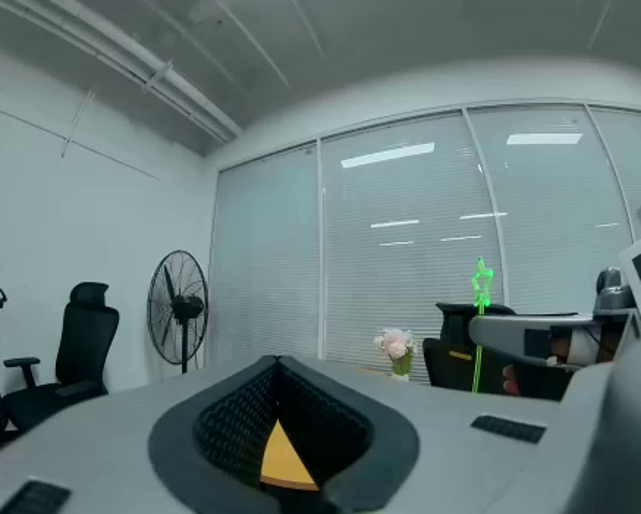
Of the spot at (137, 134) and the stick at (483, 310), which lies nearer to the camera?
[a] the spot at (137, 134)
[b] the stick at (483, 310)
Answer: [b]
